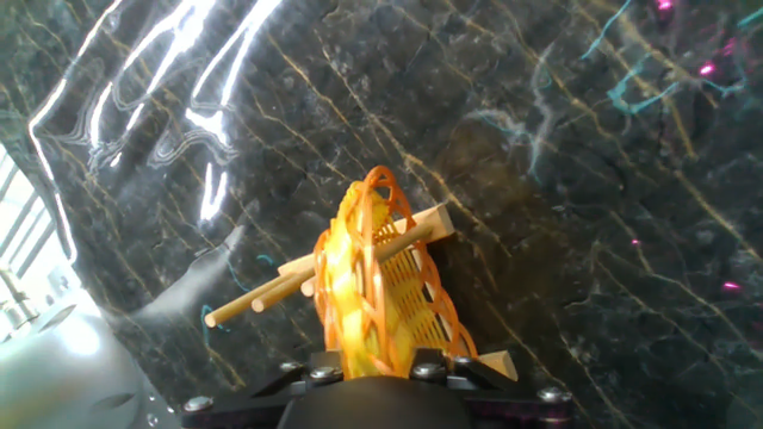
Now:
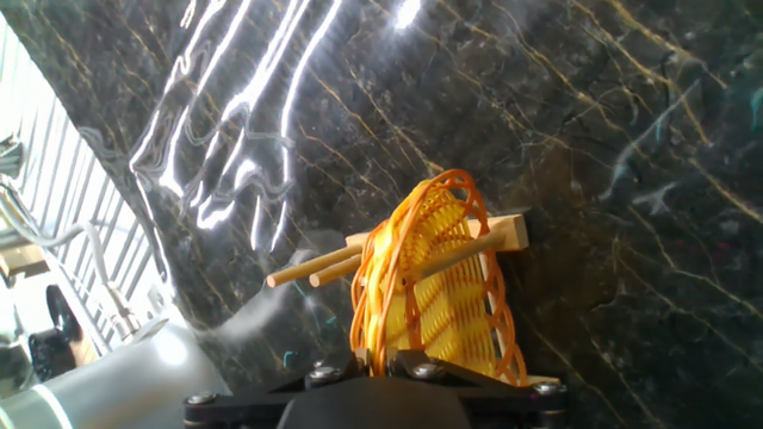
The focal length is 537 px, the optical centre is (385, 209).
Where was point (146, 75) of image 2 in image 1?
[57, 28]
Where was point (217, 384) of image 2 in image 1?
[135, 376]
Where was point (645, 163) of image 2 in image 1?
[632, 172]
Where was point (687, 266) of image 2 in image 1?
[661, 270]
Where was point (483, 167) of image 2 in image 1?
[465, 164]
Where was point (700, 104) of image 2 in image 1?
[691, 120]
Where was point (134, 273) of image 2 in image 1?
[28, 251]
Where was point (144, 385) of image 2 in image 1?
[51, 380]
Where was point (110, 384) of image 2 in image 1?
[10, 380]
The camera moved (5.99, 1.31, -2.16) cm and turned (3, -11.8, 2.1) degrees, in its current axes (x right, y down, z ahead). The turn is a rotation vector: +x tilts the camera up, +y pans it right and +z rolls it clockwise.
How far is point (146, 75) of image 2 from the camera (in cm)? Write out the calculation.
Same point in image 1: (57, 28)
Lens distortion: small
Without the rotation = (57, 28) rotated by (-3, 11.8, -2.1) degrees = (192, 83)
Parallax in x = 192 - 146 = 46 px
Pixels from centre = 192 - 385 = -193 px
Depth = (focal length * move right - pixels from centre * move ahead) / parallax = (537 * 5.99 - (-193) * (-2.16)) / 46 = (3216.63 - 416.88) / 46 = 2799.75 / 46 = 60.9 cm
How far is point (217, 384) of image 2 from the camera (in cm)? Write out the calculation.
Same point in image 1: (135, 376)
Lens distortion: small
Without the rotation = (135, 376) rotated by (-3, 11.8, -2.1) degrees = (263, 401)
Parallax in x = 263 - 217 = 46 px
Pixels from centre = 263 - 385 = -122 px
Depth = (focal length * move right - pixels from centre * move ahead) / parallax = (537 * 5.99 - (-122) * (-2.16)) / 46 = (3216.63 - 263.52) / 46 = 2953.11 / 46 = 64.2 cm
